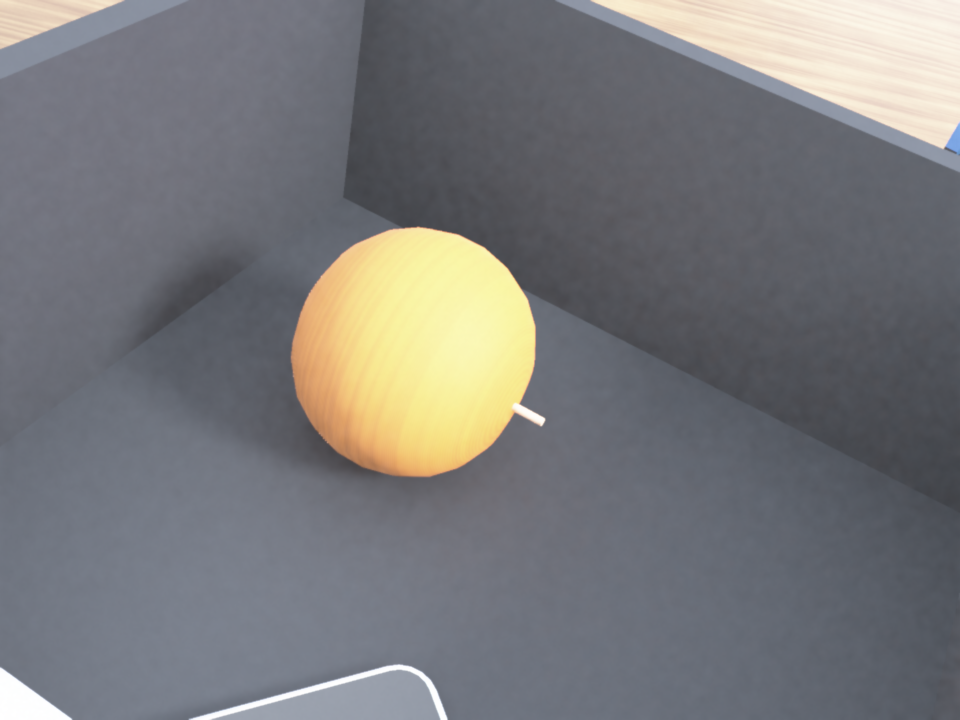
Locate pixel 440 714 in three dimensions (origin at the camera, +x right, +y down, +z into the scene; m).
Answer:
(-0.010, 0.093, 0.261)

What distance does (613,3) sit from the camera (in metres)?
0.636

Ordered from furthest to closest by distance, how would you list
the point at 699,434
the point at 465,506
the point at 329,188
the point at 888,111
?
the point at 888,111, the point at 329,188, the point at 699,434, the point at 465,506

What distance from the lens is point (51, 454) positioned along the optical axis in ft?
1.006

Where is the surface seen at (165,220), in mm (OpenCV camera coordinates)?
(-102, -45, 325)

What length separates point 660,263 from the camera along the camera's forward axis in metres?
0.367

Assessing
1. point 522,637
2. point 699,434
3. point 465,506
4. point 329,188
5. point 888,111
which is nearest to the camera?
point 522,637

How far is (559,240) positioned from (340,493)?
5.28 inches

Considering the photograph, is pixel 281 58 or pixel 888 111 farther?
pixel 888 111

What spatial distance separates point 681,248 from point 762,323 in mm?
40

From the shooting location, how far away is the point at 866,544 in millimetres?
342

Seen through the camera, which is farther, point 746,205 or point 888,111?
point 888,111

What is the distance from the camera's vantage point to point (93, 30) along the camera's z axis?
0.263 meters

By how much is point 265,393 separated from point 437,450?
3.21 inches

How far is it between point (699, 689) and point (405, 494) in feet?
0.350

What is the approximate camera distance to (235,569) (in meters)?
0.290

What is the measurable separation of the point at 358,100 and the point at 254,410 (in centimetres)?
13.7

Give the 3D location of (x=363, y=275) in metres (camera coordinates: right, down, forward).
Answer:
(-0.033, -0.024, 0.283)

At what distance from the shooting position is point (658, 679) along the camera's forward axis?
0.951ft

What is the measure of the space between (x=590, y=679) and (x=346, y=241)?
205mm

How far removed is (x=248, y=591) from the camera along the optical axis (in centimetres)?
28.6

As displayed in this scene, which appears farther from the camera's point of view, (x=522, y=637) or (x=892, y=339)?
(x=892, y=339)

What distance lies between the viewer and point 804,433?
1.236 ft
